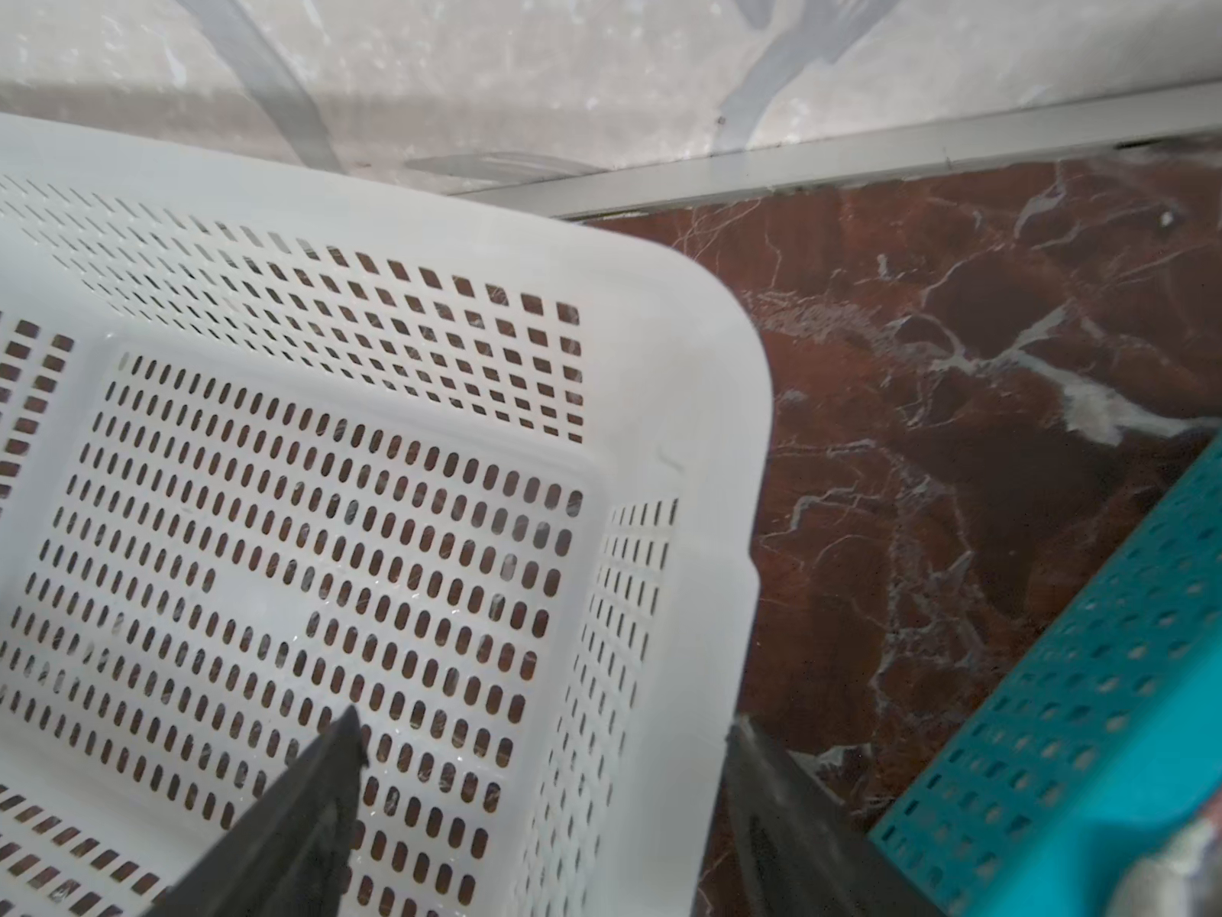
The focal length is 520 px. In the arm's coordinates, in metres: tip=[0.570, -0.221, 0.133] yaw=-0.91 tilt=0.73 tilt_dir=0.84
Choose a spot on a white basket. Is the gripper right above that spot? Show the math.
White basket: pixel (683, 317)
Where the gripper would land: (576, 680)
Gap right in the image ≈ 0.033 m
Gap up in the image ≈ 0.085 m
Image right, in the arm's axes = (cos(yaw), sin(yaw)) = (cos(-0.91), sin(-0.91)) = (0.614, -0.790)
Image up, in the arm's axes = (-sin(yaw), cos(yaw)) = (0.790, 0.614)
Move = gap right * image right + gap up * image up = 0.033 * (0.614, -0.790) + 0.085 * (0.790, 0.614) = (0.087, 0.026) m
Target = tip + move = (0.570, -0.221) + (0.087, 0.026) = (0.657, -0.195) m
Distance to move = sqrt(0.087^2 + 0.026^2) = 0.091 m
Lined up (within 0.02 m)? 0.091 >= 0.02, so no
